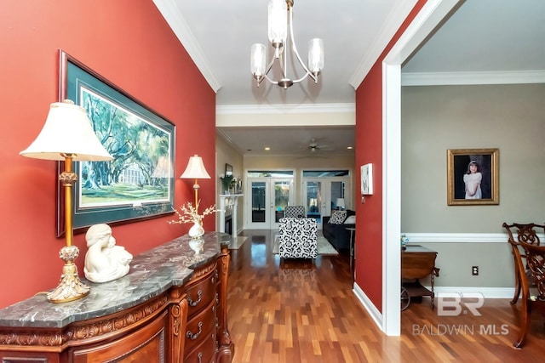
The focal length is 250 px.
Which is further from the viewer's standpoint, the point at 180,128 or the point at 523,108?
the point at 523,108

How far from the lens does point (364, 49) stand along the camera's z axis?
2.72m

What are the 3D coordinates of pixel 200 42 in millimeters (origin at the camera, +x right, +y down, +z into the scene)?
(-741, -1438, 2555)

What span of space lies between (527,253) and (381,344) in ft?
5.12

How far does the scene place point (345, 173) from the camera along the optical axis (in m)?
9.37

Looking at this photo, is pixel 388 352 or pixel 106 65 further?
pixel 388 352

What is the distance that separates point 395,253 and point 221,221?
4.63m

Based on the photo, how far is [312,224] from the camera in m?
5.09

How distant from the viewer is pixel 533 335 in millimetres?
2453

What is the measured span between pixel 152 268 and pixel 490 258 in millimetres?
4132

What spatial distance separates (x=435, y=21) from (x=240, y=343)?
10.2ft

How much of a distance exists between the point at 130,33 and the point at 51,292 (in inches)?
59.1

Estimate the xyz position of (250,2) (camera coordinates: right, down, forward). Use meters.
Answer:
(-0.18, -1.45, 2.02)

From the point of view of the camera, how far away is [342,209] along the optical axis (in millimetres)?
8719

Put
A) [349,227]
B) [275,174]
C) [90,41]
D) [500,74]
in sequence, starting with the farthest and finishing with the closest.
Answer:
1. [275,174]
2. [349,227]
3. [500,74]
4. [90,41]

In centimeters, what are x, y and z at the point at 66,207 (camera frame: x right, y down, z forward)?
(-73, 9, 88)

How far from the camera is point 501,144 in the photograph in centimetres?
333

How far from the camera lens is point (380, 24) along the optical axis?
2316 mm

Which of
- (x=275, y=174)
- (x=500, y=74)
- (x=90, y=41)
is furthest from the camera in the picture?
(x=275, y=174)

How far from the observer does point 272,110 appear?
4.27m

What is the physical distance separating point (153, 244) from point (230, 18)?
6.61 feet

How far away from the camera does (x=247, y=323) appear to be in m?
2.68

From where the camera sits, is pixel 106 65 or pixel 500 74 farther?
pixel 500 74
